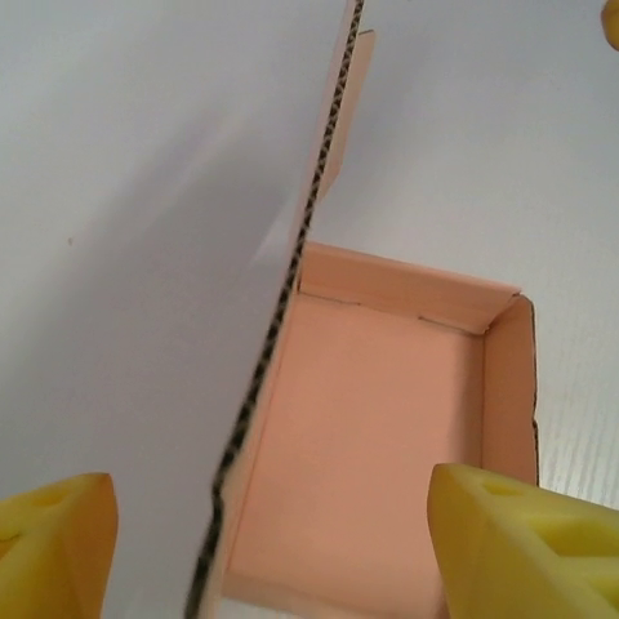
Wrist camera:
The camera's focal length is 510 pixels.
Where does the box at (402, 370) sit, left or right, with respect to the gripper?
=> Right
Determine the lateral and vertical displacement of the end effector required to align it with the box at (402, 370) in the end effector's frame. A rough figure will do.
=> Right 3 in, down 3 in
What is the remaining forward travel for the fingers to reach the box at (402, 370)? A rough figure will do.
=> About 6 in
